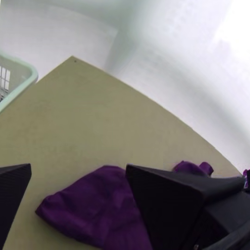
**Does the spot at 83,120 fall at a range of less than 65 cm from the camera? Answer in JSON.**
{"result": true}

**Which one is closer to the lens, the spot at 74,51 or the spot at 4,213, in this image? Answer in JSON.**
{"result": "spot at 4,213"}

**The spot at 135,231 is how far from the camera (centimeters)? Answer in JSON.**
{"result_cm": 22.2}

